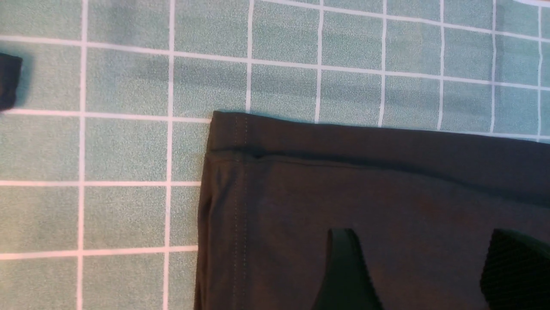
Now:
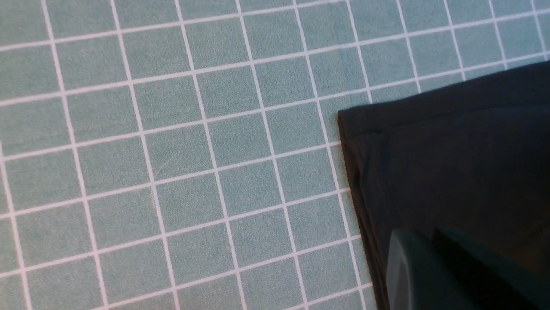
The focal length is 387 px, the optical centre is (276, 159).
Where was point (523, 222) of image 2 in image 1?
out of view
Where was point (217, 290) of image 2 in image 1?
out of view
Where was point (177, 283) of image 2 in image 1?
out of view
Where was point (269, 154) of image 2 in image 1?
out of view
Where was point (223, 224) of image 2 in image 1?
out of view
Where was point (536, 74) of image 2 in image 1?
out of view
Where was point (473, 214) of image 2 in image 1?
out of view
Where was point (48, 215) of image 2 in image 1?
out of view
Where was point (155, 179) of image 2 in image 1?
out of view
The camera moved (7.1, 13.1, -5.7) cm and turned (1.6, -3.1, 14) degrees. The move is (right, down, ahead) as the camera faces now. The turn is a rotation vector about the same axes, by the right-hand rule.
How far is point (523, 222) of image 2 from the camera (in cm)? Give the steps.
In image 1: out of view, so can't triangulate
Estimated depth: about 33.3 cm
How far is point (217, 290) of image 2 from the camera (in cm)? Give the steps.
In image 1: out of view, so can't triangulate
Estimated depth: about 29.2 cm
